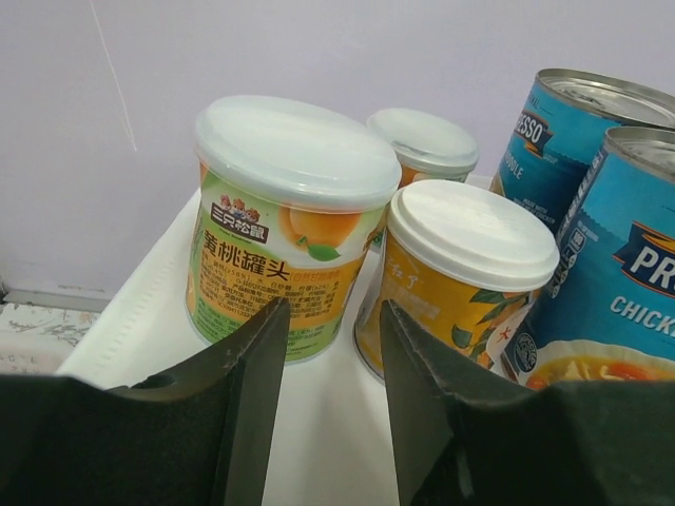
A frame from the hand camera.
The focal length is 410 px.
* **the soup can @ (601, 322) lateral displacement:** right by 4 inches
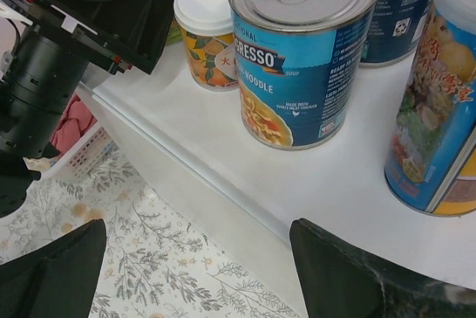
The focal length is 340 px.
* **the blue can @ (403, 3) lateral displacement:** right by 5 inches
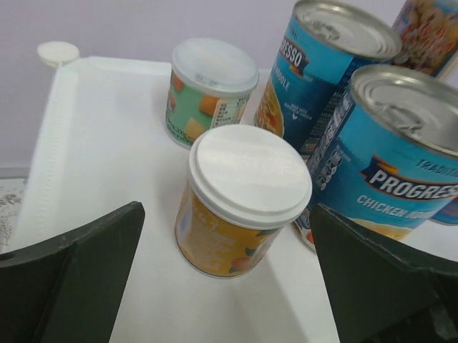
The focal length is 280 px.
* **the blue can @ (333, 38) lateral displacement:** right by 3 inches
